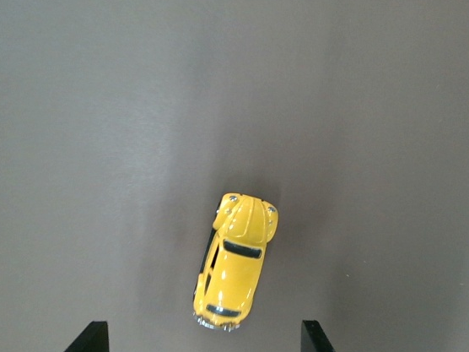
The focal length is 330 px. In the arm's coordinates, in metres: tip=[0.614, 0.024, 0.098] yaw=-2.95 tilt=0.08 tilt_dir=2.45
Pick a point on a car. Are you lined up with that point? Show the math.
Car: pixel (236, 261)
Where the gripper would land: (206, 278)
Gap right in the picture ≈ 0.020 m
Gap up in the picture ≈ 0.014 m
Picture right, in the arm's axes = (cos(yaw), sin(yaw)) = (cos(-2.95), sin(-2.95)) = (-0.982, -0.190)
Picture up, in the arm's axes = (-sin(yaw), cos(yaw)) = (0.190, -0.982)
Move = gap right × picture right + gap up × picture up = 0.020 × (-0.982, -0.190) + 0.014 × (0.190, -0.982) = (-0.017, -0.018) m
Goal = tip + move = (0.614, 0.024) + (-0.017, -0.018) = (0.597, 0.006) m
Length of the move = √((-0.017)² + (-0.018)²) = 0.025 m
Lined up (within 0.02 m)? 0.025 ≥ 0.02, so no
